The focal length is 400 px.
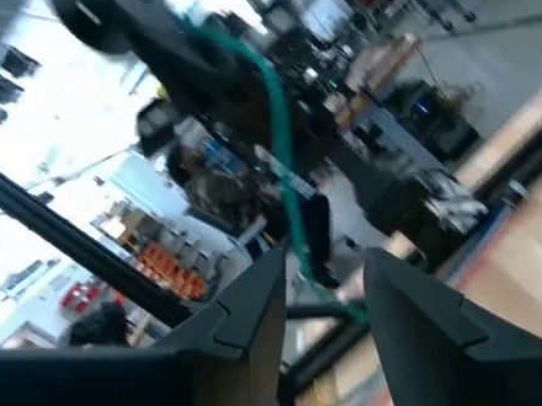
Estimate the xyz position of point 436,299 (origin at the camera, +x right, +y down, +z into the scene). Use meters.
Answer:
(0.030, 0.018, 0.071)

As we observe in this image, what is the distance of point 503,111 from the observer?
2.384m

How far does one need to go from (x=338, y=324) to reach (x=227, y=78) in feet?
1.667

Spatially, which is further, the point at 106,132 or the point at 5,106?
the point at 106,132

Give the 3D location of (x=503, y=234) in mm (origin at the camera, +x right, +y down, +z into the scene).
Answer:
(315, 43, 521)

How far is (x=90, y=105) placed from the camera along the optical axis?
4429 millimetres

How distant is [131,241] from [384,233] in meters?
4.591

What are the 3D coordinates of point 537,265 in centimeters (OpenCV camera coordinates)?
(30.8, 7.2, 44.1)

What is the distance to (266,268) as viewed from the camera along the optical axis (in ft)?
0.282

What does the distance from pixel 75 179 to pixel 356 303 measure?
462.6 centimetres

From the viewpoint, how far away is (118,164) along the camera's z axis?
4.934 m

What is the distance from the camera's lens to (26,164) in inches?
159.99

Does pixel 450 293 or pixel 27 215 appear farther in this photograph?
pixel 27 215

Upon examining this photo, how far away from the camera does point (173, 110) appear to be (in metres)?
0.368

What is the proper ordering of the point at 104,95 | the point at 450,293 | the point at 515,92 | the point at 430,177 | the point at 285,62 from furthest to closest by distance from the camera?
the point at 104,95
the point at 515,92
the point at 430,177
the point at 285,62
the point at 450,293

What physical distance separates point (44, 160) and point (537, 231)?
4720 millimetres

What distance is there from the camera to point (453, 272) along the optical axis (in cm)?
54.7

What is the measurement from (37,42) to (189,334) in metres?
3.976

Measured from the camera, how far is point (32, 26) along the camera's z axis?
3.117 m

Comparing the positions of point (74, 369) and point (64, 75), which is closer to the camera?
point (74, 369)

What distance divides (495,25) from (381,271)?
430.8 centimetres

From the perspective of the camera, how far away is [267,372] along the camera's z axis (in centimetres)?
7.1

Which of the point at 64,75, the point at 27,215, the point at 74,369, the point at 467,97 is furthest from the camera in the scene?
the point at 64,75
